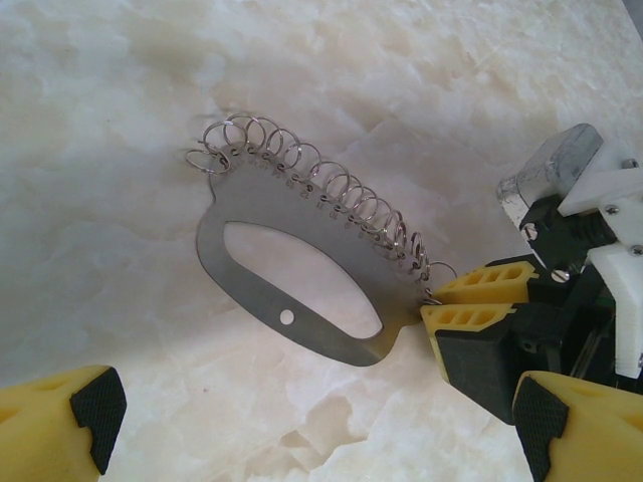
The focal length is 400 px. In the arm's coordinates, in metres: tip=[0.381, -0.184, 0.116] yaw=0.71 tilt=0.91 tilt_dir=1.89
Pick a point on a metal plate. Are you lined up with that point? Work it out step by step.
Metal plate: at (259, 195)
Going straight down, the gripper lands at: (218, 390)
Gap right in the picture ≈ 0.012 m
Gap up in the picture ≈ 0.101 m
Picture right, in the arm's axes = (cos(yaw), sin(yaw)) = (cos(0.71), sin(0.71)) = (0.758, 0.652)
Picture up, in the arm's axes = (-sin(yaw), cos(yaw)) = (-0.652, 0.758)
Move = gap right × picture right + gap up × picture up = 0.012 × (0.758, 0.652) + 0.101 × (-0.652, 0.758) = (-0.057, 0.084) m
Goal = tip + move = (0.381, -0.184) + (-0.057, 0.084) = (0.324, -0.100) m
Length of the move = √((-0.057)² + 0.084²) = 0.102 m
Lined up (within 0.02 m)? 0.102 ≥ 0.02, so no
